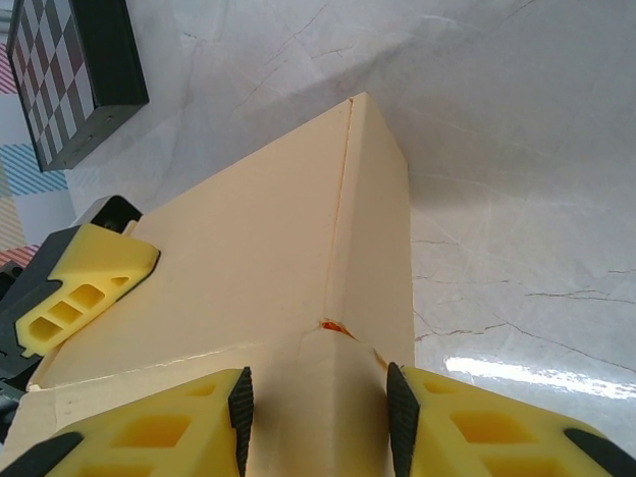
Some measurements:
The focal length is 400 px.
How far is the point at column 398, row 148 from me, looking through this camera (centimetres)? Leave out the unit.

16.9

Which object has the greater depth, the point at column 23, row 68 or the point at column 229, row 130?

point at column 23, row 68

how much deeper in the frame is the point at column 68, row 133 than the point at column 192, row 373
(Unit: centimetres) Leave out the unit.

31.4

In this picture, how far from the camera is the point at column 170, row 352 (centimetres)? Leave out the unit.

12.2

What's the depth to the point at column 155, row 465 (centimetres)? Leave out the unit.

5.6

Tell me how far it is between the point at column 23, row 68 and the point at column 192, row 373. (Unit: centimetres) Leave out the unit.

60.0

how far between the point at column 398, row 148 and the point at column 68, row 133
(Unit: centimetres) Leave out the unit.

40.5

